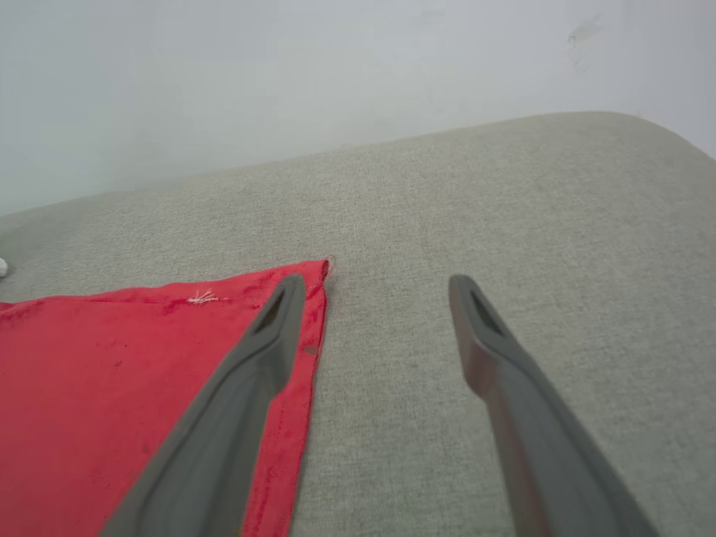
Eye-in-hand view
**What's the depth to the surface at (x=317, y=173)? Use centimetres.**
33.8

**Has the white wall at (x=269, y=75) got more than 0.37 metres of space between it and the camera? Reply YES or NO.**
YES

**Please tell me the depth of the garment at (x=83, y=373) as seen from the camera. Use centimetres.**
20.8

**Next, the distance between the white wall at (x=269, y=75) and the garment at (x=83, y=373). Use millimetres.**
431

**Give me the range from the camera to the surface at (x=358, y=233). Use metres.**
0.255

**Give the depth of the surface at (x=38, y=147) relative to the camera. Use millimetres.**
558

